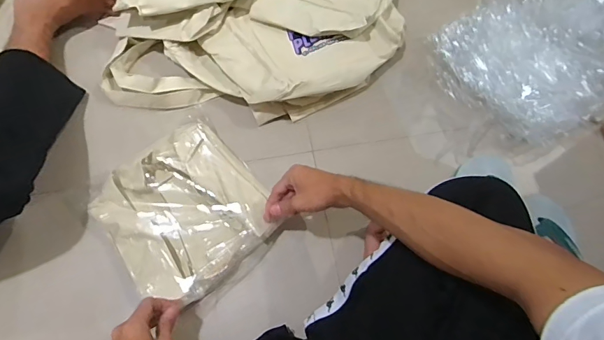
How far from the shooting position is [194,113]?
2.398ft

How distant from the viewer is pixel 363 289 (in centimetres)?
55.6

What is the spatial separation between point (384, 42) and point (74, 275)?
2.255ft

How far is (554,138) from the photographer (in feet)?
2.519

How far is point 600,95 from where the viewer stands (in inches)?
29.30

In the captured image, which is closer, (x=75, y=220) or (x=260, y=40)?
(x=75, y=220)

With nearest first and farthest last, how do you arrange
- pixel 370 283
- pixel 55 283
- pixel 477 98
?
pixel 370 283
pixel 55 283
pixel 477 98

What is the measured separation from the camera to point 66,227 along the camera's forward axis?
67.6 cm

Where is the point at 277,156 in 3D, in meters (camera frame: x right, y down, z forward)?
(-0.045, -0.025, 0.751)

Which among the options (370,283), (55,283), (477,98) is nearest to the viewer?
(370,283)

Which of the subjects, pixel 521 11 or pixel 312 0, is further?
pixel 312 0

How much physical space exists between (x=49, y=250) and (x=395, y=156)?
61.4 cm

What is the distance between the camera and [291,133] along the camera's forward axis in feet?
2.495

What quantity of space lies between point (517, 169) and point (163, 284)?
0.619m

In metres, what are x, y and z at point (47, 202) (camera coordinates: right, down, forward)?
(-0.427, 0.055, 0.679)

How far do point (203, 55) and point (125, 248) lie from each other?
374 millimetres

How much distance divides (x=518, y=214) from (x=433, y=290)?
0.144 m

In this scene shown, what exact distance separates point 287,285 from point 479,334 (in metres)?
0.301

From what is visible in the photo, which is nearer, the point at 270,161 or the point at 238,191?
the point at 238,191

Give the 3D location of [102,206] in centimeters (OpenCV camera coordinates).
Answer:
(-32.7, 6.0, 66.3)

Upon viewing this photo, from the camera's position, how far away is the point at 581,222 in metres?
0.779

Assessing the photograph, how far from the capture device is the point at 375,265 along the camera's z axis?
54.9 centimetres

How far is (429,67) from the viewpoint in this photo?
0.786 m
